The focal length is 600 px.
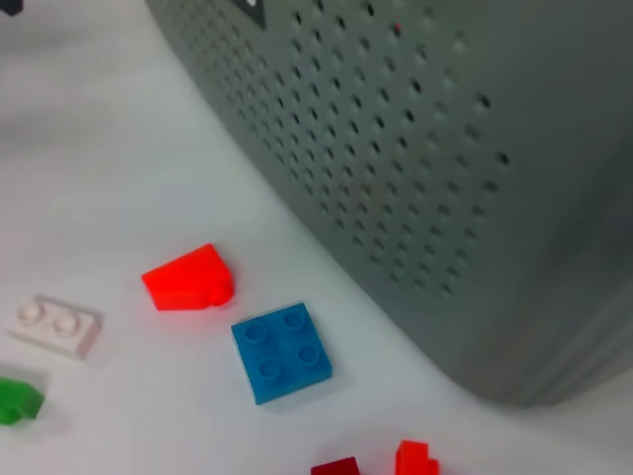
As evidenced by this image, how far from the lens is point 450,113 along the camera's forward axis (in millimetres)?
143

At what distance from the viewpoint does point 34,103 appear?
1.016ft

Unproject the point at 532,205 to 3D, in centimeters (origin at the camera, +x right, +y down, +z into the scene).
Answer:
(4.8, -0.8, 13.9)

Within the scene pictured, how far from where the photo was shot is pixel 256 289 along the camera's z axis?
25.4cm

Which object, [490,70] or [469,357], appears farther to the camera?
[469,357]

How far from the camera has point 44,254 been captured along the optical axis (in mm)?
259

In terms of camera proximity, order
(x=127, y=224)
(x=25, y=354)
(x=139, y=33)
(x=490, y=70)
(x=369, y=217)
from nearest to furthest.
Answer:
(x=490, y=70), (x=369, y=217), (x=25, y=354), (x=127, y=224), (x=139, y=33)

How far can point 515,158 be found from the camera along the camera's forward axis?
0.441ft

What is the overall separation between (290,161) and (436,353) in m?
0.091

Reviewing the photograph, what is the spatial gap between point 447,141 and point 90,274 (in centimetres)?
17.1

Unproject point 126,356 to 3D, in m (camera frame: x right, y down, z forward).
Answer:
(-0.076, 0.045, 0.234)

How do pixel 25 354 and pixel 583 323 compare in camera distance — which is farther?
pixel 25 354

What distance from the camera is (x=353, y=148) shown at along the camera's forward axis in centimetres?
18.7

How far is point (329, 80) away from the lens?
17.9 centimetres

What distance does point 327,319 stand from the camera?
24.7cm

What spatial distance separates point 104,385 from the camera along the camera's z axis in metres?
0.228

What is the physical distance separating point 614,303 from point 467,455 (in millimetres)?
93

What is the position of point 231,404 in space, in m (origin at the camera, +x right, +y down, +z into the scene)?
(-0.034, 0.061, 0.225)

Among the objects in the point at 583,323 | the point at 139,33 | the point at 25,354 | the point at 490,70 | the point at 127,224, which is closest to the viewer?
the point at 490,70

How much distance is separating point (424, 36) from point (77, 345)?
0.171 meters

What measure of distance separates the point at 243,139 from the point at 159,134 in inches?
2.33

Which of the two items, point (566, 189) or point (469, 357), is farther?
point (469, 357)

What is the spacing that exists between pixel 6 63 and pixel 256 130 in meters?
0.170
